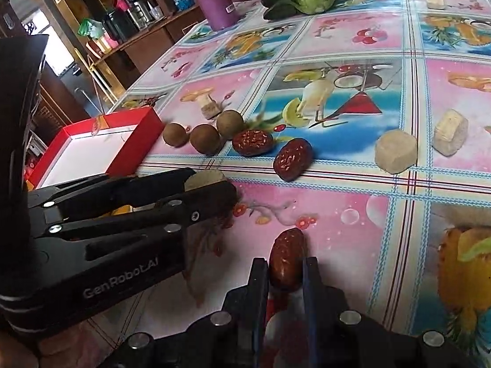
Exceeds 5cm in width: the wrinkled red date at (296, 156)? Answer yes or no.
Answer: No
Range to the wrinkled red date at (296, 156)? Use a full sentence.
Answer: From the lens, the wrinkled red date at (296, 156) is about 16.1cm away.
